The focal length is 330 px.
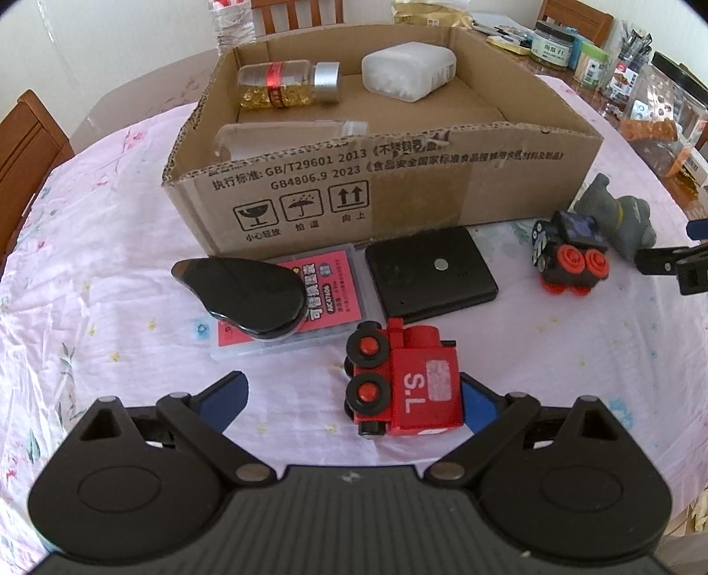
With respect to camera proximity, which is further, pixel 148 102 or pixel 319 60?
pixel 148 102

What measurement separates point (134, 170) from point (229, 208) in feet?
0.684

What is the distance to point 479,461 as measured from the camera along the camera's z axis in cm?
6.2

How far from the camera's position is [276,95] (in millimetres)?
243

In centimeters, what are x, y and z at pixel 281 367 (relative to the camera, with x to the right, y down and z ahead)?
(-3.5, 3.6, 16.5)

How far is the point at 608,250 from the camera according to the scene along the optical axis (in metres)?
0.190

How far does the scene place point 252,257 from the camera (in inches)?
7.35

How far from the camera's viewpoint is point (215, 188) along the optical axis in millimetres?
138

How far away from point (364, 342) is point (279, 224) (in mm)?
78

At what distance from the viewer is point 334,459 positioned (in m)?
0.142

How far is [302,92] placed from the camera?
242mm

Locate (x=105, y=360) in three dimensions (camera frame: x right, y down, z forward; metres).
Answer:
(-0.158, 0.041, 0.167)

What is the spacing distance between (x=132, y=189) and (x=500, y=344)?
0.321 metres

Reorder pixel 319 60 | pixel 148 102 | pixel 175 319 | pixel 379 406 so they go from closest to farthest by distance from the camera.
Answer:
1. pixel 379 406
2. pixel 175 319
3. pixel 319 60
4. pixel 148 102

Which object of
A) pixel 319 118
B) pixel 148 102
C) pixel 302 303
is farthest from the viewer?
pixel 148 102

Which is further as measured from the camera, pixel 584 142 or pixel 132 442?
pixel 584 142

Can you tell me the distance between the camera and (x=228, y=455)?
2.53 inches

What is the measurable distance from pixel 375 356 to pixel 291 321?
4.4cm

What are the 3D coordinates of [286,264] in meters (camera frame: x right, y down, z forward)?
(-0.036, -0.019, 0.185)

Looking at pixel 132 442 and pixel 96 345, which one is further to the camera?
pixel 96 345

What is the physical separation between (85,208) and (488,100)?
414mm

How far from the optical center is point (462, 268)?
0.181 metres

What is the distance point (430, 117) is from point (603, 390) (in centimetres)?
24.8
